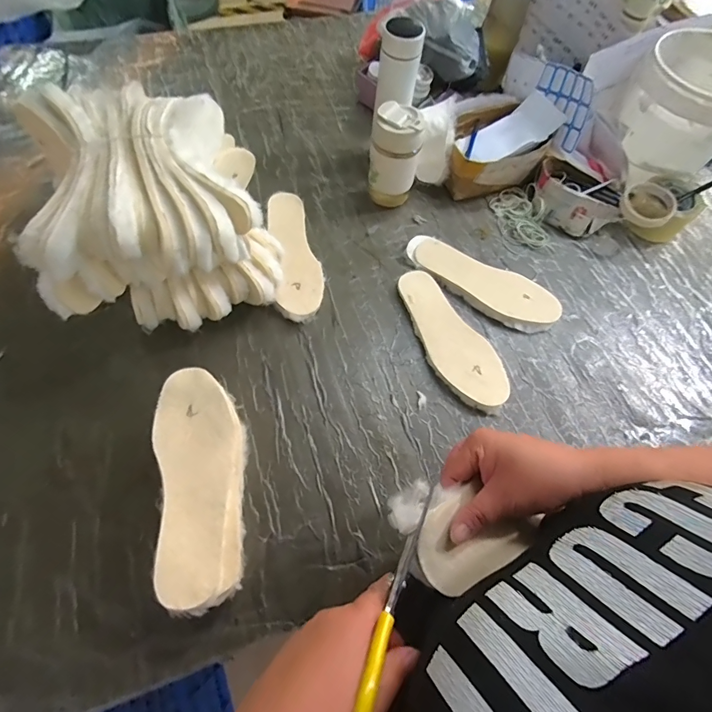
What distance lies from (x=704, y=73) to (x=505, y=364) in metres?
0.698

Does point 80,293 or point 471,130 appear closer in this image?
point 80,293

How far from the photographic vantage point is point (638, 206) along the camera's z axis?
2.360 feet

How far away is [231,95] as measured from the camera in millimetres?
838

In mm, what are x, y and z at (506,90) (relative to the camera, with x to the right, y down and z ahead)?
(291, -515, 770)

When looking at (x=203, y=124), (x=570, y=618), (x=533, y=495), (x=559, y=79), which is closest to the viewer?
(x=570, y=618)

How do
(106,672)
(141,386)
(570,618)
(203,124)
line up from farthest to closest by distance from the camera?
(141,386) → (203,124) → (106,672) → (570,618)

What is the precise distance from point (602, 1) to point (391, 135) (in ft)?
1.592

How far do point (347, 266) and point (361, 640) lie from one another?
538 mm

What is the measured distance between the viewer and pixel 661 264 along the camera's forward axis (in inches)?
28.10

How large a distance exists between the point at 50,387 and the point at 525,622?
62.3 cm

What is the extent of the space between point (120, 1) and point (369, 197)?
1209mm

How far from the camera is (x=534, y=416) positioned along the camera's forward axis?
573 millimetres

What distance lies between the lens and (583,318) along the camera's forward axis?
661mm

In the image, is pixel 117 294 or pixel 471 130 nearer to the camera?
pixel 117 294

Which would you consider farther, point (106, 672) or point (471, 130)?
point (471, 130)

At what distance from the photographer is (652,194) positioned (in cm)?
70.1

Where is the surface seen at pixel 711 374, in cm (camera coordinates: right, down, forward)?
(55.0, 2.9, 61.5)

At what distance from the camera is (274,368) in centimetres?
59.0

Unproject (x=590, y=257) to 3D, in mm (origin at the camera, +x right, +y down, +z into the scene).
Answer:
(423, -179, 717)

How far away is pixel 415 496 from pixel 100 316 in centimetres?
52.8

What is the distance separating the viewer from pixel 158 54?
86.4 cm

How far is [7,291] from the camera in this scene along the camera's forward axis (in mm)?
586
